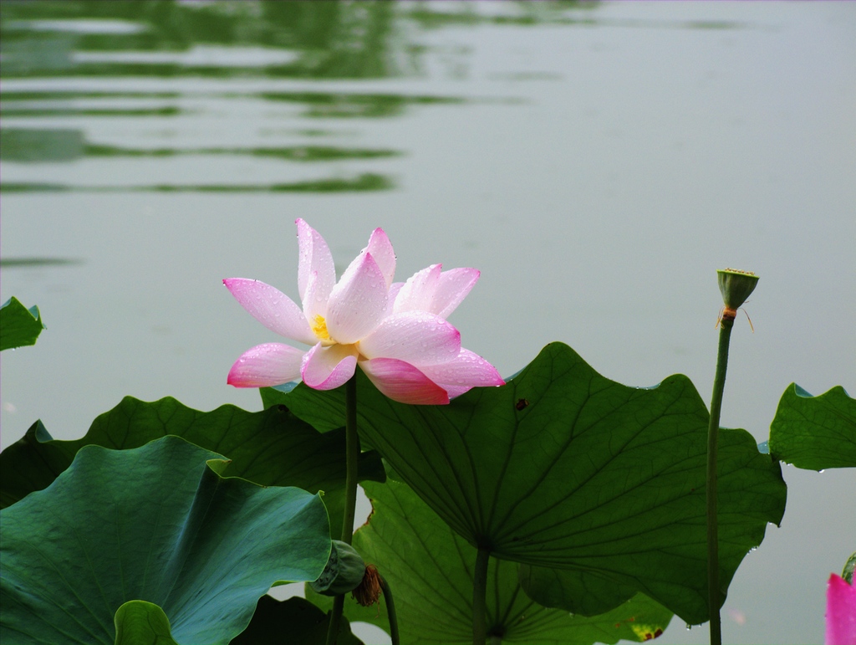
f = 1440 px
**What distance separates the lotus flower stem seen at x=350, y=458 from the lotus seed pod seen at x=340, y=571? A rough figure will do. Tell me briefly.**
It's about 8 cm.

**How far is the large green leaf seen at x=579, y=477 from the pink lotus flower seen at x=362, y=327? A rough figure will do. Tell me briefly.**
Somewhere around 24 cm.

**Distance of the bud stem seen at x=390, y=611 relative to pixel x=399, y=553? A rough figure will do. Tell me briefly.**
Roughly 30 cm in a straight line.

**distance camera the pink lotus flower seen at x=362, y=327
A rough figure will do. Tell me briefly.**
Roughly 103 cm from the viewpoint.

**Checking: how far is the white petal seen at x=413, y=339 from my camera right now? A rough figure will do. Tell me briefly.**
102 cm or so.

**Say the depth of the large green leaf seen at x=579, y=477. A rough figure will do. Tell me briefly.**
Looks like 114 cm.

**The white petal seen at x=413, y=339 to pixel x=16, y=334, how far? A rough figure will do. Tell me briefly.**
About 38 cm, straight-line.

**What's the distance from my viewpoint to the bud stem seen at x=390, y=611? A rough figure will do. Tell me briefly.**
It's 109 cm away.

